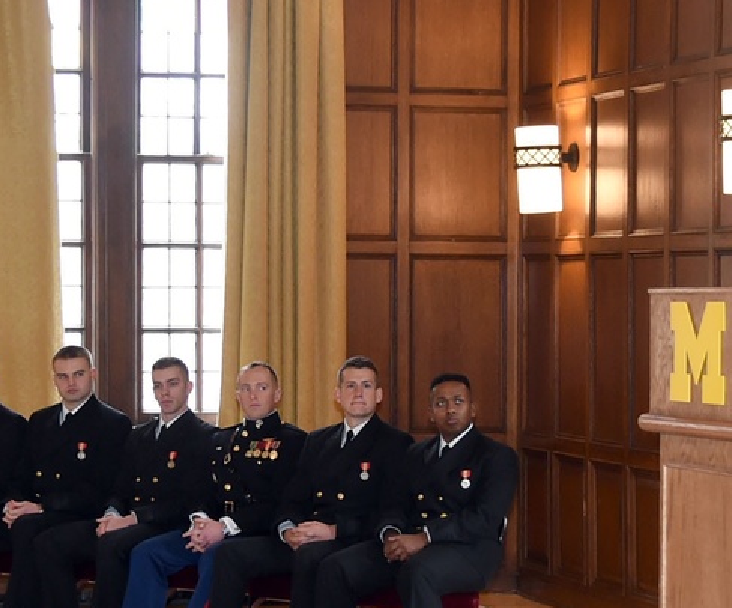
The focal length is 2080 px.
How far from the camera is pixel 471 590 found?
6.57 m

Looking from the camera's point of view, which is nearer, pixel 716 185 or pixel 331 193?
pixel 716 185

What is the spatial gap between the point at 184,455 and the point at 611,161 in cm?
241

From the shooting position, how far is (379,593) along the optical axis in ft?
22.0

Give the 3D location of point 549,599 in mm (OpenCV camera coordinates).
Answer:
(830, 1338, 9364)

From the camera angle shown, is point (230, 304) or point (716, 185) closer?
point (716, 185)

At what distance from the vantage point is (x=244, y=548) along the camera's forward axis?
6.95 metres

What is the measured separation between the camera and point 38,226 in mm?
9220

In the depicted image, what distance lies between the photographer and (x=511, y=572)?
385 inches

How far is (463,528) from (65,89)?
3.86 metres

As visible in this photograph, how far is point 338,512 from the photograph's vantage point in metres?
7.01

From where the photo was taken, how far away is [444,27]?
9.74 m

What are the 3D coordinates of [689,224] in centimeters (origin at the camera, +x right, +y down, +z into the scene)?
(127, -31, 812)

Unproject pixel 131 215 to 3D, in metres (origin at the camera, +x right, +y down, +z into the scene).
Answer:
(-1.08, -0.41, 9.67)

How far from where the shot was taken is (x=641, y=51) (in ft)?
28.0

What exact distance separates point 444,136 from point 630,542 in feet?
7.42

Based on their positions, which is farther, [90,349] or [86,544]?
[90,349]

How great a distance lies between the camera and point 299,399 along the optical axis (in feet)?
30.7

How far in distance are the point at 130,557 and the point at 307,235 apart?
2.42m

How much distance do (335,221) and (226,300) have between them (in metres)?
0.61

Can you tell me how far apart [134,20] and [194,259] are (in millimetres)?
1137
